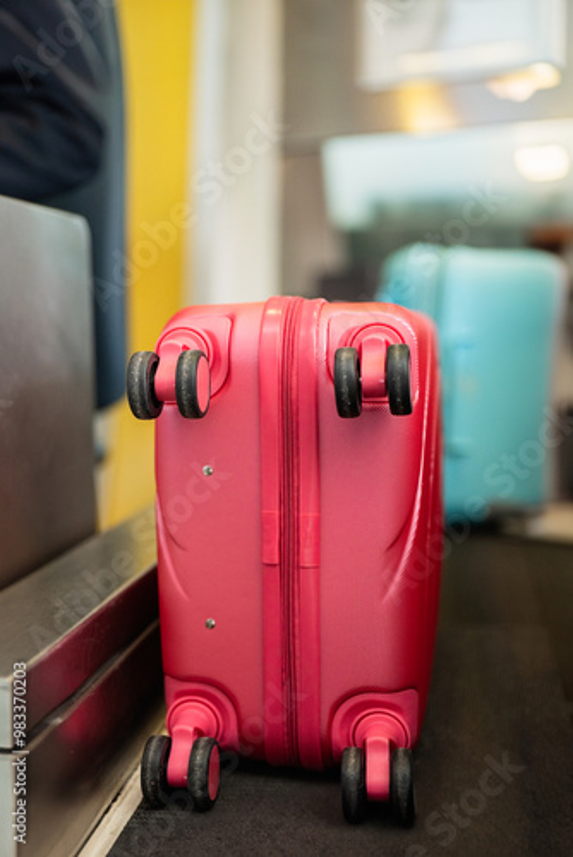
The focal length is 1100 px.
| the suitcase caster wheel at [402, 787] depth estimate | 87.7 centimetres |
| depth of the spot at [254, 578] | 92.9 centimetres |
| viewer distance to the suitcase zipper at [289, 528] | 91.7 centimetres |
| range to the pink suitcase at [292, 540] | 91.8 centimetres |
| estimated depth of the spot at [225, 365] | 91.0 centimetres |
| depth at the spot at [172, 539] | 94.2 centimetres |
